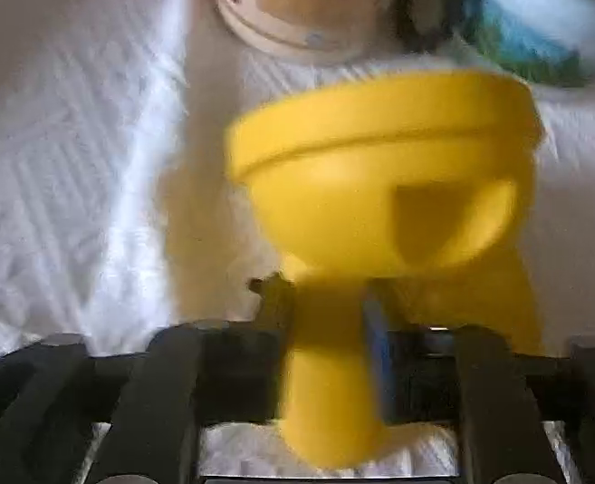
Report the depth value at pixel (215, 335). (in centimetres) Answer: Maybe 10 centimetres.
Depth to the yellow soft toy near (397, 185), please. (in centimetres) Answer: 14 centimetres.
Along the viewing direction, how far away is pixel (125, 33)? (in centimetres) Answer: 25 centimetres, roughly.
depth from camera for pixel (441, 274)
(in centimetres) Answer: The depth is 15 centimetres.
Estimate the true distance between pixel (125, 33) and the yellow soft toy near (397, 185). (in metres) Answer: About 0.15 metres apart.
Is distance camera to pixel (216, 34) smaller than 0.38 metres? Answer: Yes.
